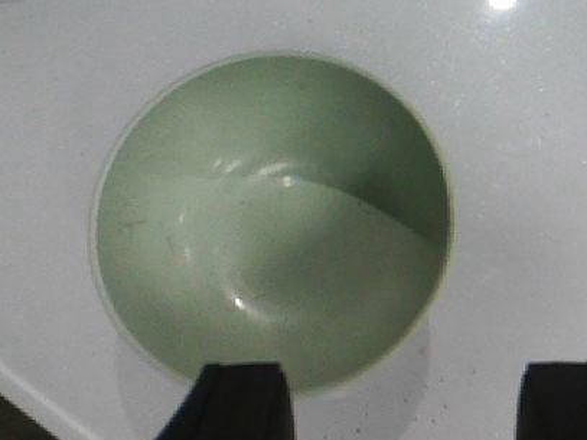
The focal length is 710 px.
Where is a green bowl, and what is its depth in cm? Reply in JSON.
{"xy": [271, 220], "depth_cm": 30.4}
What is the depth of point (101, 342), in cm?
31.0
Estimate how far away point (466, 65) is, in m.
0.334
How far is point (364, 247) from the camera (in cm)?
30.2
